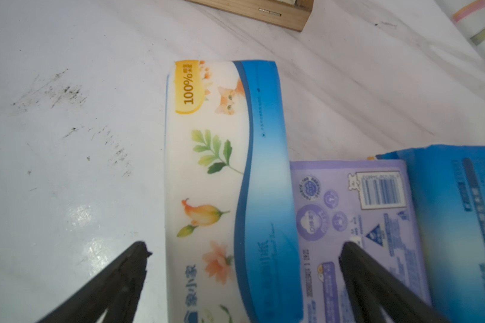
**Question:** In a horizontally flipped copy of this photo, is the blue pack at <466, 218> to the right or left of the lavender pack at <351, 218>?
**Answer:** left

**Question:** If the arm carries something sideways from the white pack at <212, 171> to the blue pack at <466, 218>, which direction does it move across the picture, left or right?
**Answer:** right

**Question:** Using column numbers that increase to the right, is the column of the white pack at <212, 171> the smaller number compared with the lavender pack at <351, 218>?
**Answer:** yes

